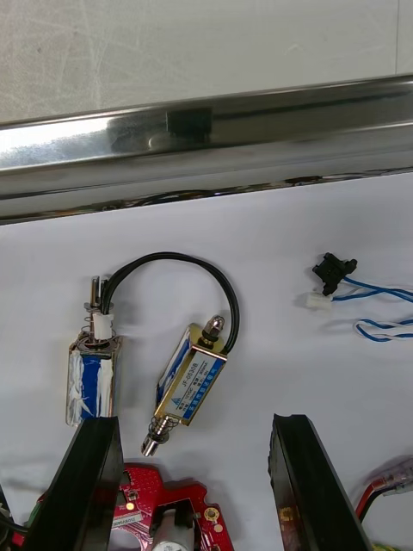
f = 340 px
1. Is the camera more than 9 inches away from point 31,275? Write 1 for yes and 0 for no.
0
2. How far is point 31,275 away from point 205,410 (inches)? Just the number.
3
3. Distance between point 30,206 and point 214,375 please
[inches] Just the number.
3
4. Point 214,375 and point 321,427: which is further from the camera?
point 321,427
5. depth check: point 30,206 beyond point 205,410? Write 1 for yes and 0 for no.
0
